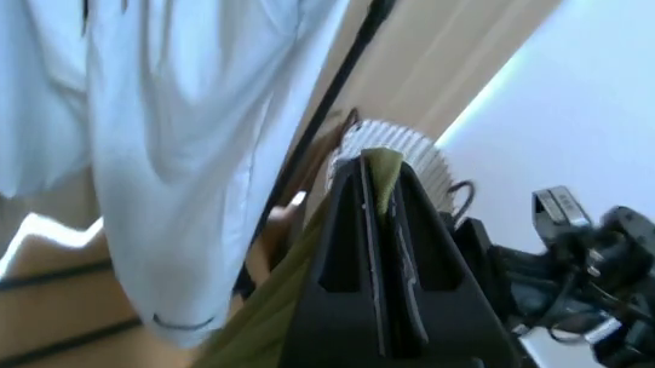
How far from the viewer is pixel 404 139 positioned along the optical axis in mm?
1141

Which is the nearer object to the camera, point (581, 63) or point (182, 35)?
point (182, 35)

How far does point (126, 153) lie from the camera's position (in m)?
0.517

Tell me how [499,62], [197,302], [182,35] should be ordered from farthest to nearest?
[499,62]
[197,302]
[182,35]

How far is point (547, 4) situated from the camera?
3.434 feet

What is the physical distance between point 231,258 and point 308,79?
26.5cm

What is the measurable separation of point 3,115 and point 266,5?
514 millimetres

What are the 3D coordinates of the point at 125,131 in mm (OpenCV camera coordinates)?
(-248, -65, 496)

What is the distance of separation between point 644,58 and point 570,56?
6.68 inches

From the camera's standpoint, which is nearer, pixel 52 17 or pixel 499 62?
pixel 52 17

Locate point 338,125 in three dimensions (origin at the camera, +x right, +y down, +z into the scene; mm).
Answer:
(30, -151, 1019)

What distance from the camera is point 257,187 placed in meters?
0.433

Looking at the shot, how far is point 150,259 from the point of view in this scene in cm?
58.5

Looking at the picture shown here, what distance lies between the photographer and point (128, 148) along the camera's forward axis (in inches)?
20.21

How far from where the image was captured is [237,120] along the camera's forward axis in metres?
0.400

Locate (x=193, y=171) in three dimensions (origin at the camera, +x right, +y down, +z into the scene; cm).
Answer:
(-16.0, -1.5, 48.1)

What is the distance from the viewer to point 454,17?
0.960 m

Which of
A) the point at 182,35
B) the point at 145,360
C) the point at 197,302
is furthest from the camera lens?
the point at 145,360

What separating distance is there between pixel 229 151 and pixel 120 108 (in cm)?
16.4

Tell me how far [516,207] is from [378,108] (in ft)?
1.799

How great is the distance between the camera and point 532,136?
1.145 metres

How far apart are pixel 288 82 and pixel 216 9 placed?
0.268 ft

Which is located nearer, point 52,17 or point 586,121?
point 52,17
